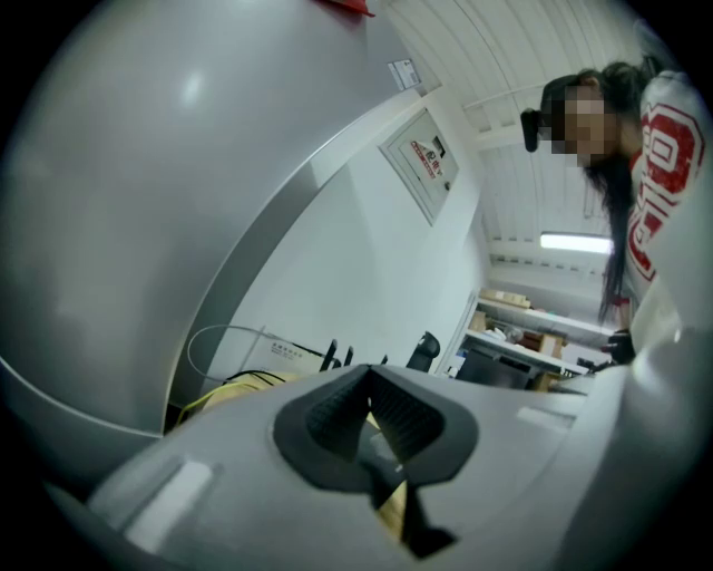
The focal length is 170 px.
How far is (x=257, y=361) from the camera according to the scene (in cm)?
44.5

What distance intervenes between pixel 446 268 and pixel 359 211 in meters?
0.654

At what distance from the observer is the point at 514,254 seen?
174.9 cm

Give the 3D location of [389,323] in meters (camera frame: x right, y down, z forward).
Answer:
(0.127, 0.186, 0.745)

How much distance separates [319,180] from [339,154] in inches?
5.34

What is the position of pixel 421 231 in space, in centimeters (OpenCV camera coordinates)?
(28.4, -24.4, 75.0)

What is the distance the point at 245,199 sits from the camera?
138 millimetres

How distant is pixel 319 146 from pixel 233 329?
49.4cm

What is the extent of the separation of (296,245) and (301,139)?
0.347 meters

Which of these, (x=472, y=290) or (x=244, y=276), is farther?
(x=472, y=290)

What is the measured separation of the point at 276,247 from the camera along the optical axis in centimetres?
44.2

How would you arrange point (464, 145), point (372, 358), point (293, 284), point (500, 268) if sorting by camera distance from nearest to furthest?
1. point (293, 284)
2. point (372, 358)
3. point (464, 145)
4. point (500, 268)

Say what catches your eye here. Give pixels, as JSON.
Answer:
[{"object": "grey cabinet", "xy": [135, 202]}, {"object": "table", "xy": [222, 397]}]

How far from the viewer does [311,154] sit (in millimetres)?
167

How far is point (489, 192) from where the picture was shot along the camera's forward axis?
1.409m

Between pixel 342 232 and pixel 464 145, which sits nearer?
pixel 342 232

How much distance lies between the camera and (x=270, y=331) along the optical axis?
466 mm

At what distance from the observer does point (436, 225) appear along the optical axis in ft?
2.650
